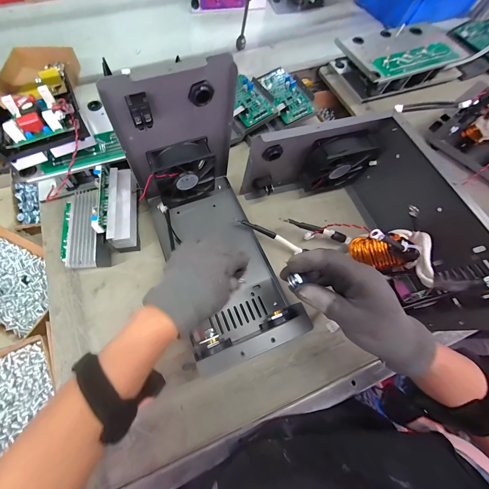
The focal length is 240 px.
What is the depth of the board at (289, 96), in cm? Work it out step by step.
Edges: (272, 70), (302, 118)
Actual size ≈ 12.1 cm
Size in pixels = √((302 - 272)² + (118 - 70)²) = 57 px
Distance = focal length · actual size / size in pixels = 240 · 12.1 / 57 = 50.9 cm
